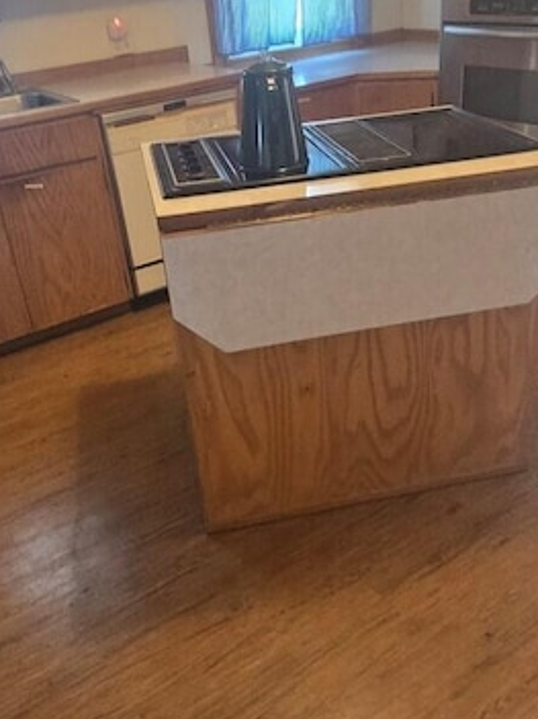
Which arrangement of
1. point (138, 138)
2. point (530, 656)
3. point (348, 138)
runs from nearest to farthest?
point (530, 656) → point (348, 138) → point (138, 138)

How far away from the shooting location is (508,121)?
2787mm

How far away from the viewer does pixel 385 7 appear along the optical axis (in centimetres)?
393

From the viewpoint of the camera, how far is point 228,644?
1526mm

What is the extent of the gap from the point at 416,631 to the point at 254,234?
3.07ft

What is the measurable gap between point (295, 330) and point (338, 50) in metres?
2.82

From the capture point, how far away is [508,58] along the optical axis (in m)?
2.67

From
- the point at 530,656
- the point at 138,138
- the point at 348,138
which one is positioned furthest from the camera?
the point at 138,138

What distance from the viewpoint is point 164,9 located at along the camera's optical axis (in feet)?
10.9

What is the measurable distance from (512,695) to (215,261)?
1058 mm

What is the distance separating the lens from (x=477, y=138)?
1.67 meters

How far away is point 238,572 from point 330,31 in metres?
3.12

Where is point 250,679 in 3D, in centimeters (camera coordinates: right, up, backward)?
(-4, -68, -145)

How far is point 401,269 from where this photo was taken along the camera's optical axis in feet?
4.95

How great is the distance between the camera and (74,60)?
3.17m

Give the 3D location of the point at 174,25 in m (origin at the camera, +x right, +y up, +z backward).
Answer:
(-0.45, 1.60, -3.37)

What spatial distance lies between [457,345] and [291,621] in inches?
30.1

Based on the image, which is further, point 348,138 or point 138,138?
point 138,138

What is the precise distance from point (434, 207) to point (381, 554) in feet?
2.79

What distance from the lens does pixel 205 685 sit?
4.73 ft

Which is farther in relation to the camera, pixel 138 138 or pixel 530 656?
pixel 138 138

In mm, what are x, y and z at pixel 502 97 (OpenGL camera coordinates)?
(935, 1039, -2764)
